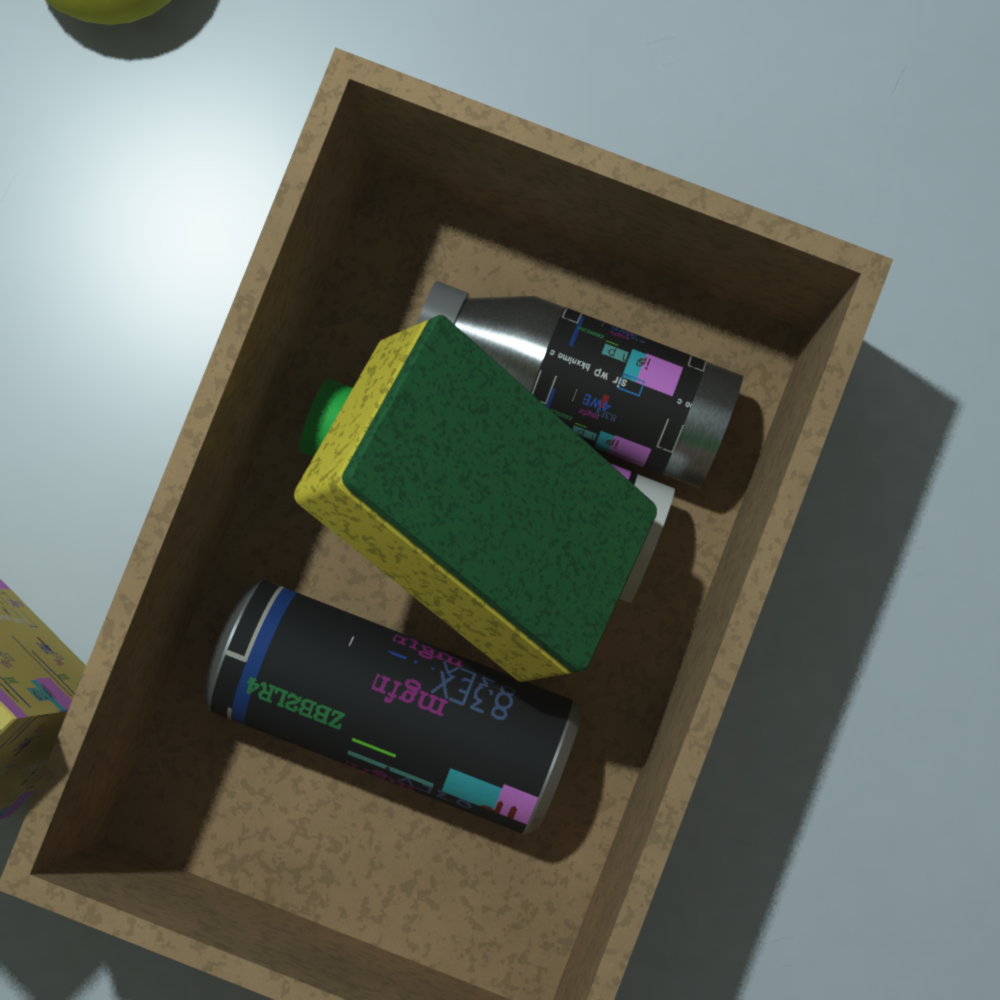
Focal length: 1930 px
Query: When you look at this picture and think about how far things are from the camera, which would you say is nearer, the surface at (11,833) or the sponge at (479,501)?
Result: The sponge at (479,501).
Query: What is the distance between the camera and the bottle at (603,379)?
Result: Approximately 71.1 centimetres.
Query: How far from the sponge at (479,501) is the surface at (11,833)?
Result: Approximately 25.2 centimetres.
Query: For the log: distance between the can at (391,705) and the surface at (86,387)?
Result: Approximately 18.4 centimetres.
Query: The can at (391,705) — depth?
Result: Approximately 69.6 centimetres.
